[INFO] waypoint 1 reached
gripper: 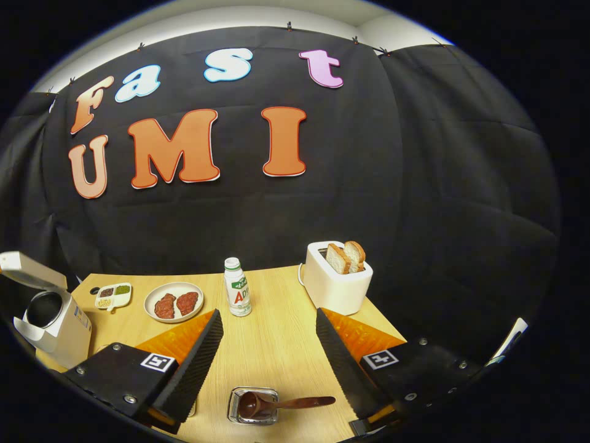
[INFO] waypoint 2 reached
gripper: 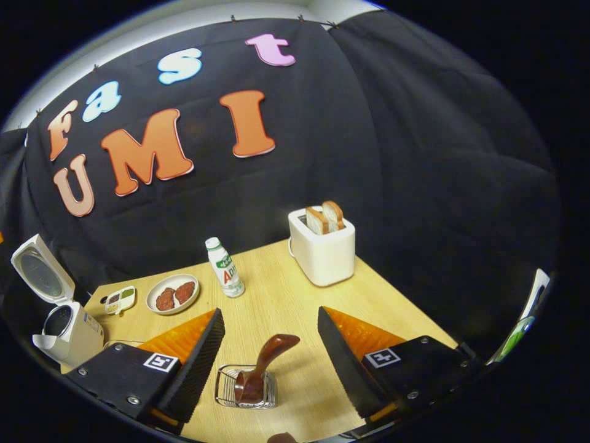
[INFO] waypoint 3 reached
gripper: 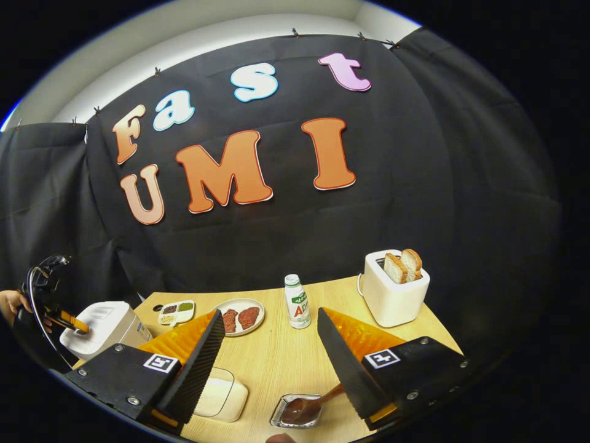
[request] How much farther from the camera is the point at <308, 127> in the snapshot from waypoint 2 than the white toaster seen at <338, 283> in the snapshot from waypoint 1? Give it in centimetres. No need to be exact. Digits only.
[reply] 30
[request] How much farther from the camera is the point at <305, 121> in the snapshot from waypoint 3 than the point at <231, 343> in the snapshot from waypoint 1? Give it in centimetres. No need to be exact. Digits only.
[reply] 25
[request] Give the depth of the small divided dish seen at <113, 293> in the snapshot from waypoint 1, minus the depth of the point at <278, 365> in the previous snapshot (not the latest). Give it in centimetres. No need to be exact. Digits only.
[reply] 15
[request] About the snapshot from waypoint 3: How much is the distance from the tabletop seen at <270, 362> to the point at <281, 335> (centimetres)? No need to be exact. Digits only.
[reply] 10
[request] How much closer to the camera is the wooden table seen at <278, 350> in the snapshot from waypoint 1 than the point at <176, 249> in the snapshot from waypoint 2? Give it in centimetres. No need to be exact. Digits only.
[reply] 33
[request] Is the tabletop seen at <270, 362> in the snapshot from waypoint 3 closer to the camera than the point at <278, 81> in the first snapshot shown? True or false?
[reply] true
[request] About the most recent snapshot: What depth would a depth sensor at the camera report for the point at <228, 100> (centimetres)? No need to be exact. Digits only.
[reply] 57
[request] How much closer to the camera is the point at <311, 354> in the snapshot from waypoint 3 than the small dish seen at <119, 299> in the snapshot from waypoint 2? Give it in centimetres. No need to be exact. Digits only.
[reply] 8
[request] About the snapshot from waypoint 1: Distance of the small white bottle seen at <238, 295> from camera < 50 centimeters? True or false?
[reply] true
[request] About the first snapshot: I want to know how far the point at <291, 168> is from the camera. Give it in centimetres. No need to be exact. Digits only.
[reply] 64
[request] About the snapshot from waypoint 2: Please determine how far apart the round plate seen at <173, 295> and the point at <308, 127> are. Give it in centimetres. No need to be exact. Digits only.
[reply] 80
